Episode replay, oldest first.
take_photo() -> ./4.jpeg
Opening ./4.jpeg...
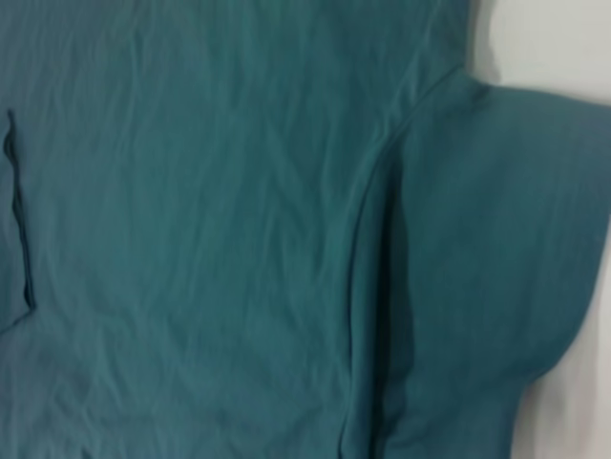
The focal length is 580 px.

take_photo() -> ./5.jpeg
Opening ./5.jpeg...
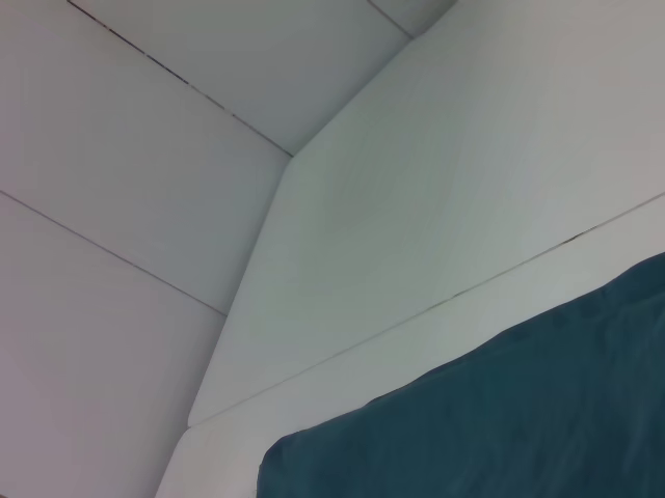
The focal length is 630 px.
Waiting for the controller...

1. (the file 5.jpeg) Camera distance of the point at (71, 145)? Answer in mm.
1023 millimetres.
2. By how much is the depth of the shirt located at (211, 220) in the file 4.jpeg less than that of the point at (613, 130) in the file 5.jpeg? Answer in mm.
124 millimetres.
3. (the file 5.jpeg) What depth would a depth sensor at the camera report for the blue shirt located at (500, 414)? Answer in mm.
406 millimetres.
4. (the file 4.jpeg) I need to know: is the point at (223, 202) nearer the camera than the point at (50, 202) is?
Yes.
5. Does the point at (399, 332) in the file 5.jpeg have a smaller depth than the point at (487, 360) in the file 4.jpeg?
No.
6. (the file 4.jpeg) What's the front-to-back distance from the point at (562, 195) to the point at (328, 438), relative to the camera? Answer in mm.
44 millimetres.
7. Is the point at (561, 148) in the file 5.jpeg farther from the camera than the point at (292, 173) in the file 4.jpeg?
Yes.
